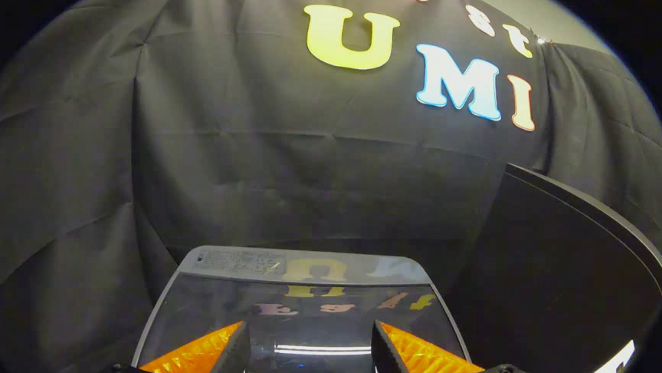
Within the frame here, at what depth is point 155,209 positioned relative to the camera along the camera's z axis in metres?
0.589

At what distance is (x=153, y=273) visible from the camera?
573mm

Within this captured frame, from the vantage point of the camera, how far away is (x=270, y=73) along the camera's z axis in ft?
2.145

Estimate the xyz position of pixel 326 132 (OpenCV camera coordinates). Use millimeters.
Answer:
(-13, -191, 751)

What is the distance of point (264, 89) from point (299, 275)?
598mm

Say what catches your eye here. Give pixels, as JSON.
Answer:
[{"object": "bright strip", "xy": [614, 371]}, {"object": "large dark flat panel", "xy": [558, 273]}]

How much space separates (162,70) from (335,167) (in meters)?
0.626

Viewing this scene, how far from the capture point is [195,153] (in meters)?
0.612

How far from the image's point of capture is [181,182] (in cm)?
60.9

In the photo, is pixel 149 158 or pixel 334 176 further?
pixel 334 176

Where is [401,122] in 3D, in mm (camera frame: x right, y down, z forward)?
(229, -249, 785)

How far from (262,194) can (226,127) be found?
25.5 centimetres

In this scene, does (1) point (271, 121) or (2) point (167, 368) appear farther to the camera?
(1) point (271, 121)

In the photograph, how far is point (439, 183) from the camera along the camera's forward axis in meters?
0.853

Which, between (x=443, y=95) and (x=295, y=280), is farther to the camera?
(x=443, y=95)

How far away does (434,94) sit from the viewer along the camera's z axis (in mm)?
776

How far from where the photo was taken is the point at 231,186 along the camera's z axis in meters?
0.685

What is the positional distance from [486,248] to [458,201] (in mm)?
629
